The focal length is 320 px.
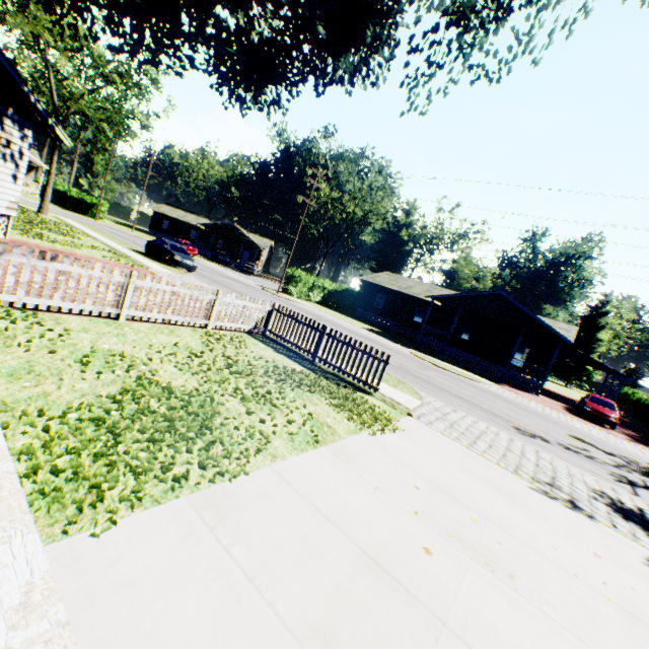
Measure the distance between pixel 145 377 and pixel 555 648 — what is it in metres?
6.22

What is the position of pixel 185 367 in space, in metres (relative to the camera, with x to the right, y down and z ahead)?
(-2.87, 0.89, 6.68)

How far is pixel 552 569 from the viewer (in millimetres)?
4395

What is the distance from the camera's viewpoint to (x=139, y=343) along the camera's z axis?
710 cm

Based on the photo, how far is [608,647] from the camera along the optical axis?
11.3ft

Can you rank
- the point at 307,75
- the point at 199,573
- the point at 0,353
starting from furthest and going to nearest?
the point at 307,75
the point at 0,353
the point at 199,573

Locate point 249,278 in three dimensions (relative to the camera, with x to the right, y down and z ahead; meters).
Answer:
(-9.19, -5.69, 40.00)

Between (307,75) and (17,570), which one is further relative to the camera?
(307,75)

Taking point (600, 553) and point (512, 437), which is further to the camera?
point (512, 437)

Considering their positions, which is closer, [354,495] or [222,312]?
[354,495]

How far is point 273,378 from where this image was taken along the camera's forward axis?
25.5 feet

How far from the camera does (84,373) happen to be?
5090 millimetres

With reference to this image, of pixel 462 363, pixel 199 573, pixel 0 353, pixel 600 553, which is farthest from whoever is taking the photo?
pixel 462 363

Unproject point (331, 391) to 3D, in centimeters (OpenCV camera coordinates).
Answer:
(17, 170, 820)

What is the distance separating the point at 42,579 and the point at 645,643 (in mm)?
6009

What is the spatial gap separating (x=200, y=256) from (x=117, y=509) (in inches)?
2028

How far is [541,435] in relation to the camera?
11883 mm

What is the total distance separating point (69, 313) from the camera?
7.34 m

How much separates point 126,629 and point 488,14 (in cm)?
1134

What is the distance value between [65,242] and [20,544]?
62.6 ft

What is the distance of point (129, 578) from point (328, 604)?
1630mm

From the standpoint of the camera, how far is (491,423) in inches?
432

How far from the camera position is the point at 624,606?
4160 mm
